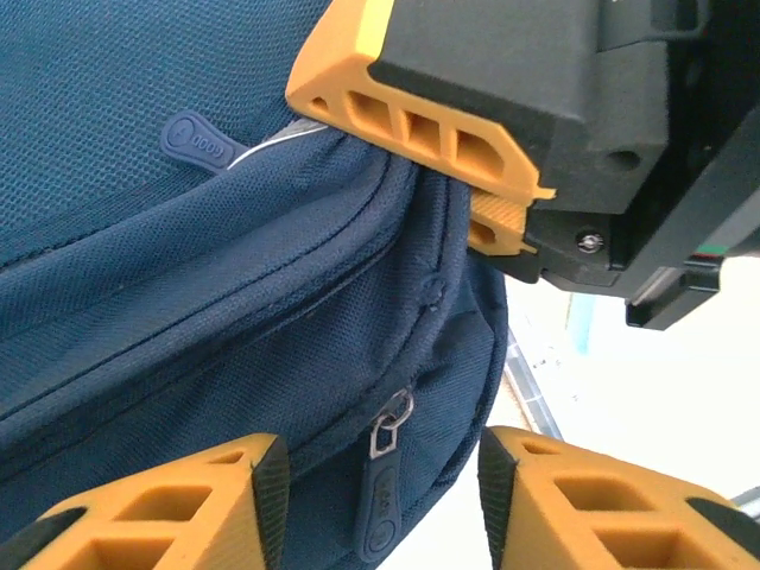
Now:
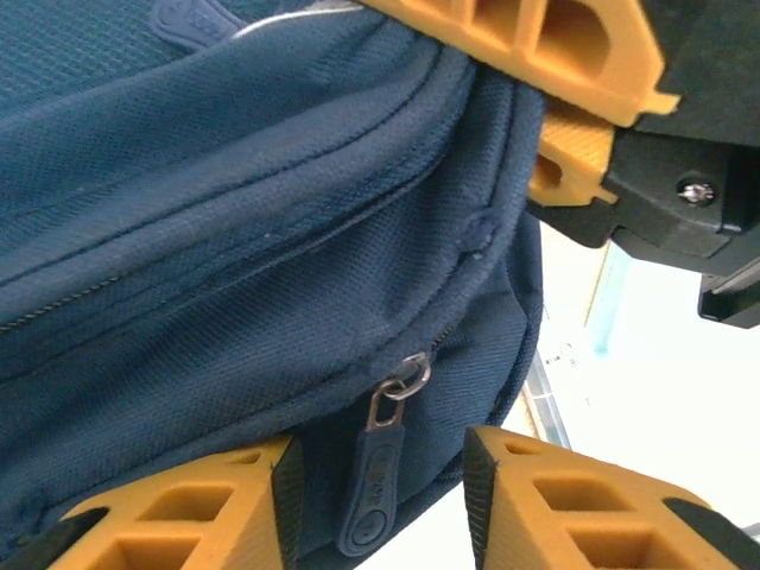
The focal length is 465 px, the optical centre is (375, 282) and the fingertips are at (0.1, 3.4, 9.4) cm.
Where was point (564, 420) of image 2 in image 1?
[556, 420]
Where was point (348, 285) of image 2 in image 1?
[339, 341]
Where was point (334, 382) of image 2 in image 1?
[338, 425]
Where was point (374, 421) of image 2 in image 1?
[375, 450]
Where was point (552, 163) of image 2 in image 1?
[486, 227]
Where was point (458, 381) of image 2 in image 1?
[440, 399]
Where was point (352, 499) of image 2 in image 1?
[365, 515]
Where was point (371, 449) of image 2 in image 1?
[375, 473]
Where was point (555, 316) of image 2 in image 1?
[536, 322]
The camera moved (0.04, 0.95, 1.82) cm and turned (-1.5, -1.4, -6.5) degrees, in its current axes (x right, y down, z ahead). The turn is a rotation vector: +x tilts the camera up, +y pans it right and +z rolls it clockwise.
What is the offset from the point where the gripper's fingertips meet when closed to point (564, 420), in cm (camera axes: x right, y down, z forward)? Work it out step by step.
Same point in image 1: (556, 420)
Lens distortion: small
Without the rotation = (556, 420) rotated by (1.5, 1.4, 6.5) degrees = (551, 428)
Shift in x = 551 − 564 = -13 px
Pixels from centre = 551 − 375 = 176 px
Depth = (focal length × move right − pixels from centre × move ahead) / shift = (465 × 0.04 − 176 × 1.82) / (-13) = (18.6 − 320.32) / (-13) = -301.72 / (-13) = 23.2 cm
Right of the camera = (x − centre x) × depth / focal length = (564 − 375) × 23.2 / 465 = 9.4 cm
Down from the camera = (y − centre y) × depth / focal length = (420 − 282) × 23.2 / 465 = 6.9 cm
Offset = (right, down, depth) − fingertips = (9.4, 6.9, 23.2) − (0.1, 3.4, 9.4) = (9.3, 3.5, 13.8) cm
Is that point where the fingertips would close? no
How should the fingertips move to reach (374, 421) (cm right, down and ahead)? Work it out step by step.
Same point in image 1: (375, 450)
Lens distortion: too large to triangulate
Depth ≈ 8.6 cm
Right of the camera = (x − centre x) × depth / focal length = (374 − 375) × 8.6 / 465 = 0.0 cm
Down from the camera = (y − centre y) × depth / focal length = (421 − 282) × 8.6 / 465 = 2.6 cm
Offset = (right, down, depth) − fingertips = (0.0, 2.6, 8.6) − (0.1, 3.4, 9.4) = (-0.1, -0.8, -0.8) cm
Is that point where the fingertips would close? maybe
